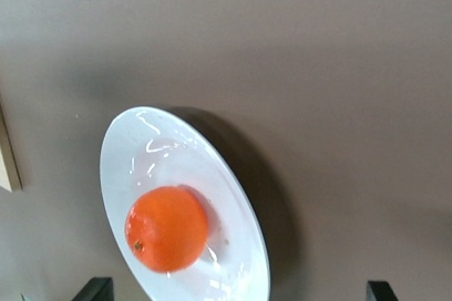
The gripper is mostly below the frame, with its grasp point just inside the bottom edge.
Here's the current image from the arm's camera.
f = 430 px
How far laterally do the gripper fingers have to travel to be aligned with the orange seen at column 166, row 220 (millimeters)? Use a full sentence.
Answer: Laterally, the orange seen at column 166, row 220 lies away from the gripper tips by 74 millimeters to the left.
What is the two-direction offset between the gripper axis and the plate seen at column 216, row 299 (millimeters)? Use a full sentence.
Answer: To line the gripper up with the plate seen at column 216, row 299 in its own frame, it should move 37 millimeters to the left and 114 millimeters down.
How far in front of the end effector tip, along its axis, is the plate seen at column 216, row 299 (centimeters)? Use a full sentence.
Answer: Moving straight along its axis, the tool tip reaches the level of the plate seen at column 216, row 299 after 21 centimeters.
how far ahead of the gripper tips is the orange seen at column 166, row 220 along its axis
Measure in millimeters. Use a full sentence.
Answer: Only counting the approach direction, the orange seen at column 166, row 220 is forward of the fingertip plane by 186 millimeters.
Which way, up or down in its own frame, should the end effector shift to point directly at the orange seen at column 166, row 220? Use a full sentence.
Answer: To aim directly at the orange seen at column 166, row 220, the end effector must shift, in its own frame, down.
